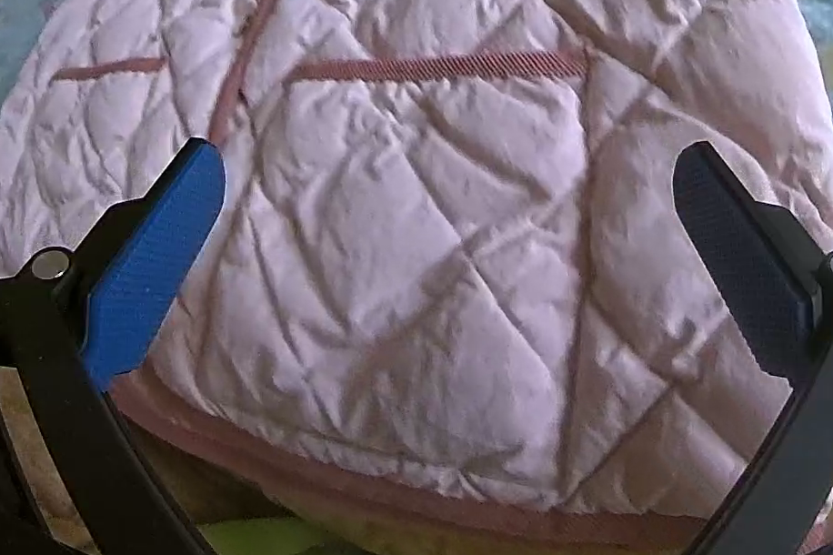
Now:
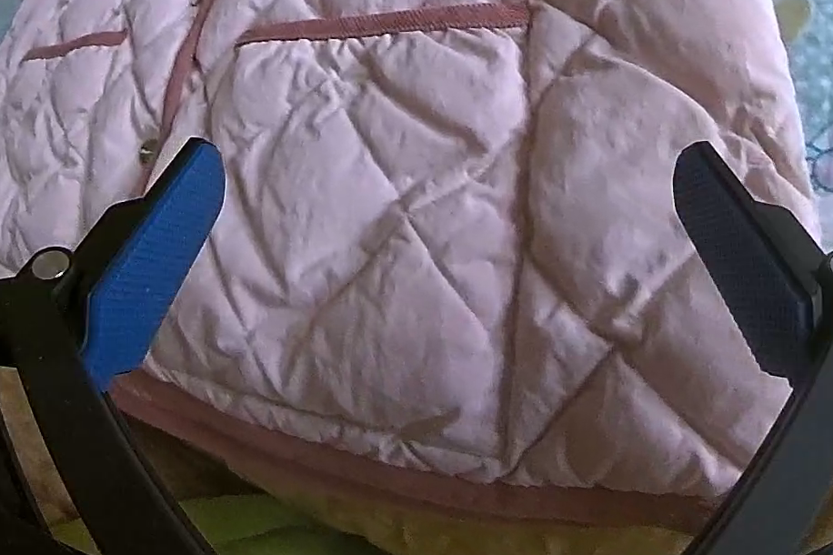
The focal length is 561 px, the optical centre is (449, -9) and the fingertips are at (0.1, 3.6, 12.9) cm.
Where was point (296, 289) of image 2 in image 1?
[358, 331]
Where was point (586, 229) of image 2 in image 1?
[647, 277]
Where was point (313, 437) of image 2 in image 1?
[370, 471]
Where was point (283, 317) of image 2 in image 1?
[343, 356]
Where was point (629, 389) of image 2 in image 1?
[685, 423]
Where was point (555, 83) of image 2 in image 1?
[614, 132]
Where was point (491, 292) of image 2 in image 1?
[554, 334]
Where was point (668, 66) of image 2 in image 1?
[723, 119]
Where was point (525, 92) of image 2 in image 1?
[584, 140]
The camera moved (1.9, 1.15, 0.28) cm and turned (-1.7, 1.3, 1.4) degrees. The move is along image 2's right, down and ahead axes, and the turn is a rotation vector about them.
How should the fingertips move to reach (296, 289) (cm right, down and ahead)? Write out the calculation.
In image 1: (358, 331)
Lens distortion: too large to triangulate
Depth by eye ≈ 15.9 cm
Right of the camera ≈ -5.0 cm
Down from the camera ≈ 9.7 cm
Offset = (right, down, depth) − fingertips = (-5.0, 9.7, 15.9) − (0.1, 3.6, 12.9) = (-5.1, 6.1, 3.0) cm
Between the fingers? no
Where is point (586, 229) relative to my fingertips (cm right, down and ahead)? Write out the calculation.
In image 1: (647, 277)
Lens distortion: too large to triangulate
Depth by eye ≈ 14.4 cm
Right of the camera ≈ 3.8 cm
Down from the camera ≈ 6.7 cm
Offset = (right, down, depth) − fingertips = (3.8, 6.7, 14.4) − (0.1, 3.6, 12.9) = (3.7, 3.1, 1.5) cm
Between the fingers? no
